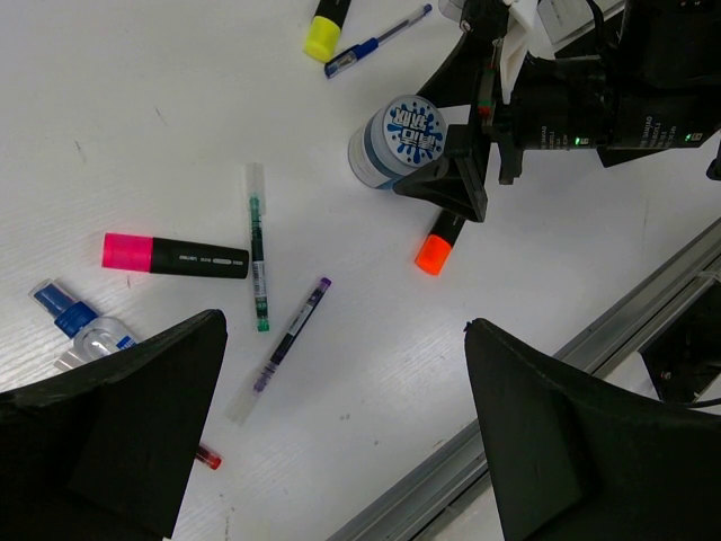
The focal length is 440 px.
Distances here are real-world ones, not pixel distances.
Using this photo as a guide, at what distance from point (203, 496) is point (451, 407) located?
239 millimetres

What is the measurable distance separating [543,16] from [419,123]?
292 millimetres

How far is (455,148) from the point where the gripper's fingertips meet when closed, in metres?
0.157

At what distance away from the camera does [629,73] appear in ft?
0.803

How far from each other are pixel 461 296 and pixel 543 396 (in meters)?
0.375

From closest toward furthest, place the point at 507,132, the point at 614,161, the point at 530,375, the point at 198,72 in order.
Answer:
1. the point at 530,375
2. the point at 507,132
3. the point at 198,72
4. the point at 614,161

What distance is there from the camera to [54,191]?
316 millimetres

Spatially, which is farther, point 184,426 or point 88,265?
point 88,265

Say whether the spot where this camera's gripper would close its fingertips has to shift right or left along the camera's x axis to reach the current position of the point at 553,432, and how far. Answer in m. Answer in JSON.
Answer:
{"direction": "right", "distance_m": 0.042}

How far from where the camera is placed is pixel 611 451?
62 millimetres

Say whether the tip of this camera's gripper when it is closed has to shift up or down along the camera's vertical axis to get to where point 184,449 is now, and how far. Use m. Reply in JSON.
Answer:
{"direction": "down", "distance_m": 0.030}

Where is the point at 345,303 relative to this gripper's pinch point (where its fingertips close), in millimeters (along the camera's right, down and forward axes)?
(-8, 10, 253)

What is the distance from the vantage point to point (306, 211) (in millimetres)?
393

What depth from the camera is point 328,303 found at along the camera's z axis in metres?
0.396

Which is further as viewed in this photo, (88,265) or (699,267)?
(699,267)

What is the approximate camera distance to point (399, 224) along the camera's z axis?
43.0cm

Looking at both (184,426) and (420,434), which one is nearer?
(184,426)

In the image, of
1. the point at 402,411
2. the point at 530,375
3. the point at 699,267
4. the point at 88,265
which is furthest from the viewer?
the point at 699,267

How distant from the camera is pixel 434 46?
46.1cm

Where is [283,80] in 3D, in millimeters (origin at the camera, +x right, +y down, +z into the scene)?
(-69, -172, 391)

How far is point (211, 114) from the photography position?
36.4 centimetres

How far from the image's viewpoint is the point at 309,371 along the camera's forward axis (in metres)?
0.385

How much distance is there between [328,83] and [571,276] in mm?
350

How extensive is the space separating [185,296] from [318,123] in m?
0.192

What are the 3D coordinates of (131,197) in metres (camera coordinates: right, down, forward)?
(-0.176, -0.059, 0.337)

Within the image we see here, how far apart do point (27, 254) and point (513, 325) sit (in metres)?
0.441

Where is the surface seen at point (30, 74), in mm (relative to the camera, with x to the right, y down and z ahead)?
(-237, -143, 315)
